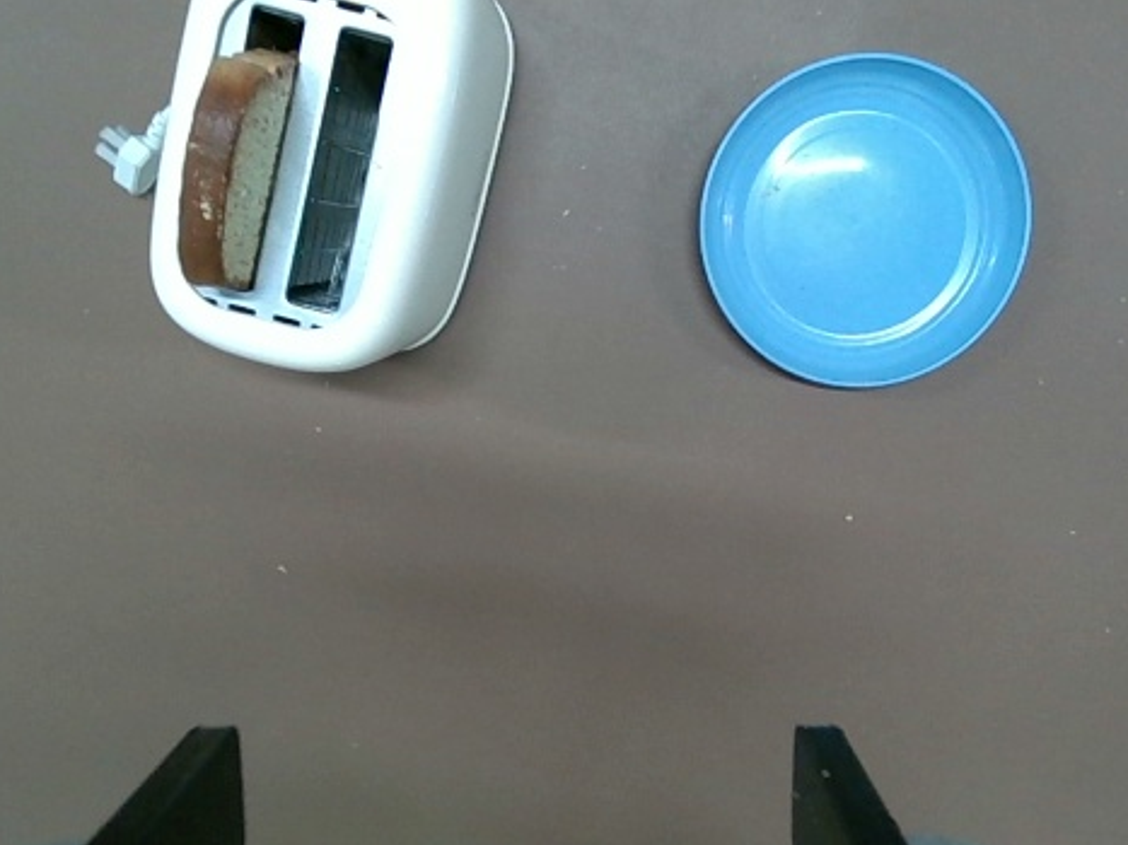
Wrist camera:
Input: Which is longer when measured in real life, the blue plate @ <865, 201> or the slice? Return JSON.
Output: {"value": "blue plate"}
Input: Given that the slice won't move, must the blue plate @ <865, 201> go left or right to reach it? Return JSON.
Output: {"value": "left"}
Input: So to get the blue plate @ <865, 201> to the slice, are we moving it closer to the camera or farther from the camera? Return JSON.
Output: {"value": "closer"}
